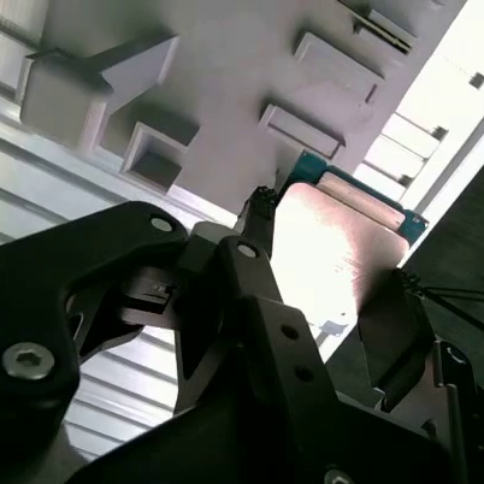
The camera is separated from the grey block located at (338, 69) by 0.29 m.
The object referred to as the grey block located at (338, 69) is roughly 0.05 m long.
